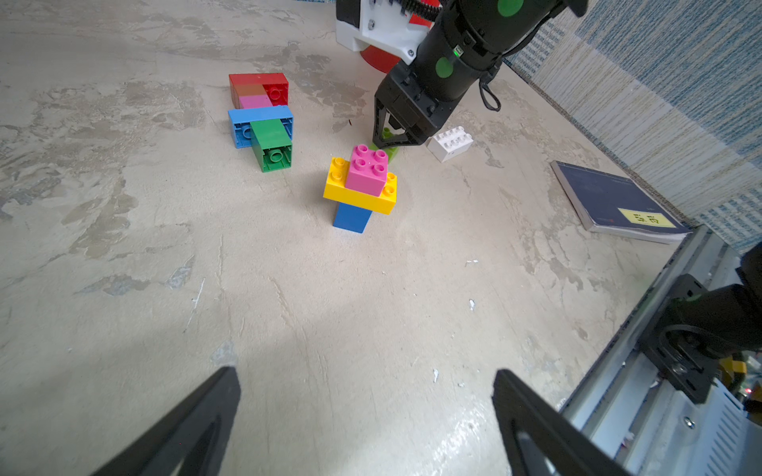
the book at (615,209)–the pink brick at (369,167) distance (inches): 16.9
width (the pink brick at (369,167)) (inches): 1.2
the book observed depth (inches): 16.2
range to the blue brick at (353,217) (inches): 10.0
